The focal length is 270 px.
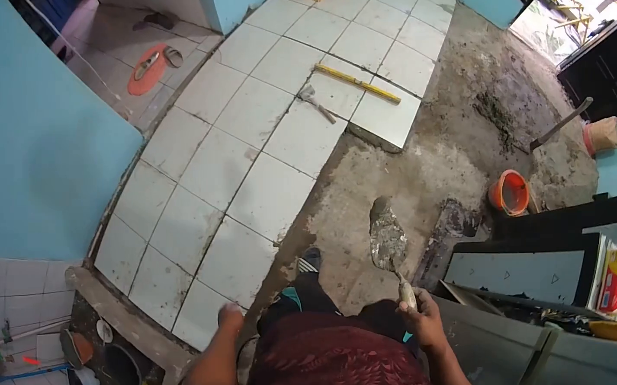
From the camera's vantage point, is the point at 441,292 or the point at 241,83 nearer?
the point at 441,292

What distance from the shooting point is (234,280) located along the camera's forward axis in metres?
1.299

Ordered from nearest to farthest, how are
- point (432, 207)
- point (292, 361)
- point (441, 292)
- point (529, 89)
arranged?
point (292, 361), point (441, 292), point (432, 207), point (529, 89)

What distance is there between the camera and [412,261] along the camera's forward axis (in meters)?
1.393

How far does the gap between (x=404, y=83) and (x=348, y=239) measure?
3.547 feet

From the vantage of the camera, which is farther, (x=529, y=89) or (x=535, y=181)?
(x=529, y=89)

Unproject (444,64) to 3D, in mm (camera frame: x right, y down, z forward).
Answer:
(999, -973, 1647)

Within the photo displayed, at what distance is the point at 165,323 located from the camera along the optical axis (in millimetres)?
1226

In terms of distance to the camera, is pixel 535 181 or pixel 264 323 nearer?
pixel 264 323

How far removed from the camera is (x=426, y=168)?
4.927ft

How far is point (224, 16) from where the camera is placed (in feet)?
4.805

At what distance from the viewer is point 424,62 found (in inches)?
64.37

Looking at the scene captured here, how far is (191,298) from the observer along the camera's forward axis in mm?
1263

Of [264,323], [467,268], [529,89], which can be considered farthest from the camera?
[529,89]

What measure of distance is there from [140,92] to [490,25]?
10.622 ft

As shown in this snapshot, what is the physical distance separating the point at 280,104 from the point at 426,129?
3.016 feet

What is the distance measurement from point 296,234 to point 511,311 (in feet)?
4.584

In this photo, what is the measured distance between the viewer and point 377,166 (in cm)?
149.4

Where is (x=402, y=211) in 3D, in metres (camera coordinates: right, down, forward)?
(0.528, 0.107, 1.438)

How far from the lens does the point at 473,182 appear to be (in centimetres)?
148.0

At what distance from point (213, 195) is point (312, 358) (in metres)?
1.188

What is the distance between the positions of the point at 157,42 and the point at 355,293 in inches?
87.54

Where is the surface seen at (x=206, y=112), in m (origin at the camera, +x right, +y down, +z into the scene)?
(-0.629, -0.484, 1.505)
